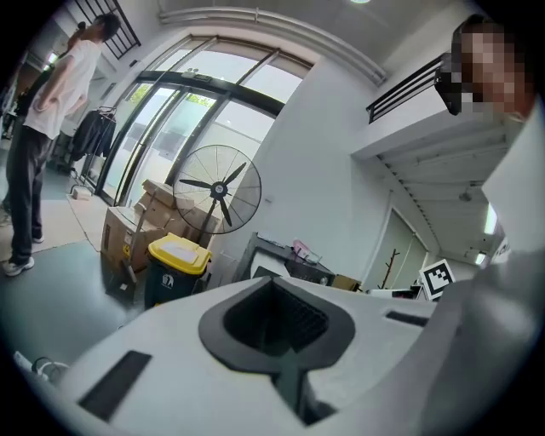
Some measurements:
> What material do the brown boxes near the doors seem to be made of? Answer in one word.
Cardboard
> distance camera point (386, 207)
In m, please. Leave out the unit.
1.83
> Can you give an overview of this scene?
This is a fisheye view of a bright indoor space with white walls and tall, dark-framed glass doors. A person in a white top and dark trousers stands on the left, near some hanging dark clothes, and another person's pixelated face is at the upper right. A round fan, brown boxes and a bin sit near the doors, with a pale surface in the foreground.
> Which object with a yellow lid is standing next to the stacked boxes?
A dark bin
